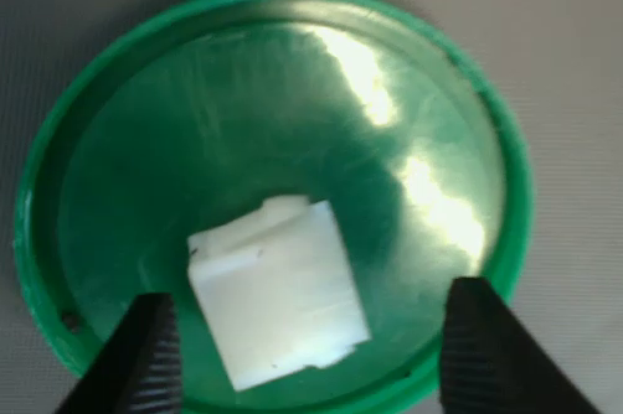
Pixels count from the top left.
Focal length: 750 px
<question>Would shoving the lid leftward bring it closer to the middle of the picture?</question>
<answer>No.</answer>
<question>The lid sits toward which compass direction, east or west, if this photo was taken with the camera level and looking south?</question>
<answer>East.</answer>
